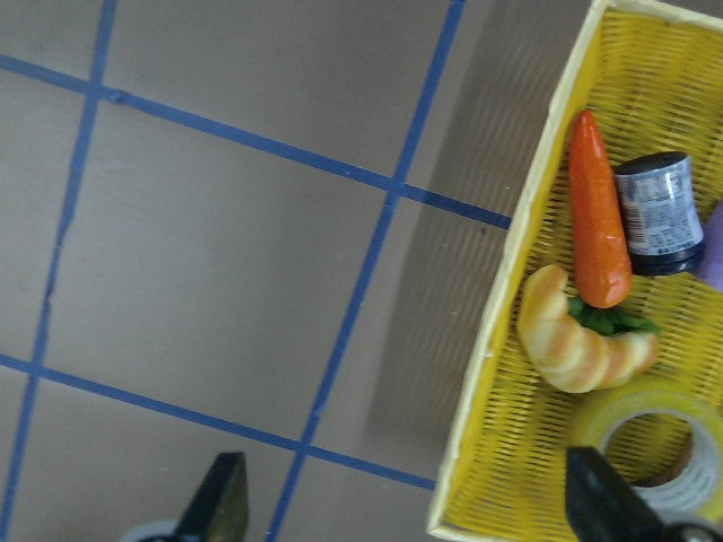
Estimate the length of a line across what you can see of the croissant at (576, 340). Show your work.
True size ≈ 9.9 cm
Edges: (521, 302), (630, 378)
Apparent size = √((630 - 521)² + (378 - 302)²) = 133 px
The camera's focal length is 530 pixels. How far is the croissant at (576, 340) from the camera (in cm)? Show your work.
Distance from the camera = focal length · true size / apparent size = 530 · 9.9 / 133 = 39.5 cm
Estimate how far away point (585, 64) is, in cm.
33.3
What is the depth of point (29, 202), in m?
0.410
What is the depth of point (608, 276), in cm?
37.6
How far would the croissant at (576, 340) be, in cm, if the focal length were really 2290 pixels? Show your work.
Distance from the camera = focal length · true size / apparent size = 2290 · 9.9 / 133 = 170.5 cm
